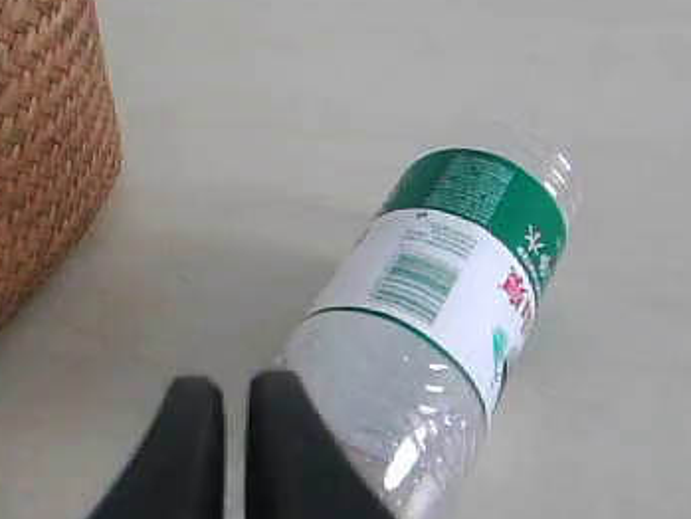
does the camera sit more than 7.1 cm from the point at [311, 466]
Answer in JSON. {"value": true}
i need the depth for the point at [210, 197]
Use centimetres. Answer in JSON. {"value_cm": 43.4}
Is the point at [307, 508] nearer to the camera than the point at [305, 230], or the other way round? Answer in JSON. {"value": "point at [307, 508]"}
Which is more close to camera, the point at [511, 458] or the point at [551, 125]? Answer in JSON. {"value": "point at [511, 458]"}
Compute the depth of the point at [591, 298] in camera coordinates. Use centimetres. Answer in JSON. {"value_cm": 38.9}
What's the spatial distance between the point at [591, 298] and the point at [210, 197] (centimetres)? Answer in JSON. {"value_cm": 16.5}
